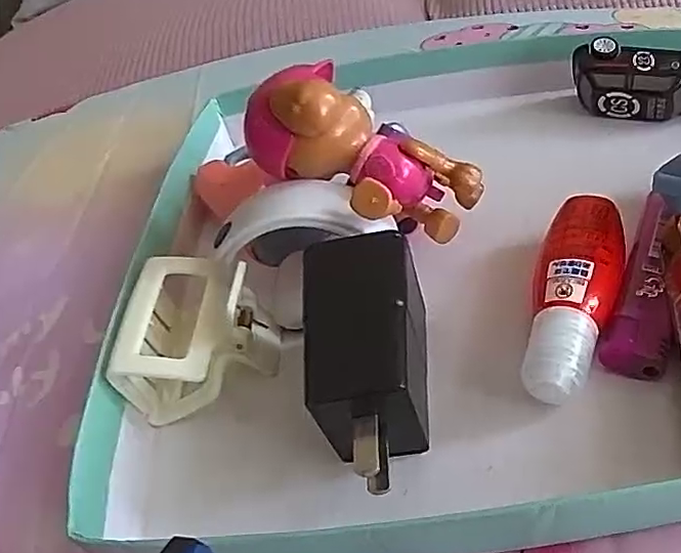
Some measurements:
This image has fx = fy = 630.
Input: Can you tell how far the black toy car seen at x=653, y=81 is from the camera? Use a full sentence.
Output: The z-distance from the camera to the black toy car seen at x=653, y=81 is 9.5in.
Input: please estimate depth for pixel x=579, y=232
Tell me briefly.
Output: Pixel x=579, y=232 lies at roughly 7.4in from the camera.
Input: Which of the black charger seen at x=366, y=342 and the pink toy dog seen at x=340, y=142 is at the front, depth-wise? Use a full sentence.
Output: Out of the black charger seen at x=366, y=342 and the pink toy dog seen at x=340, y=142, closest to the camera is the black charger.
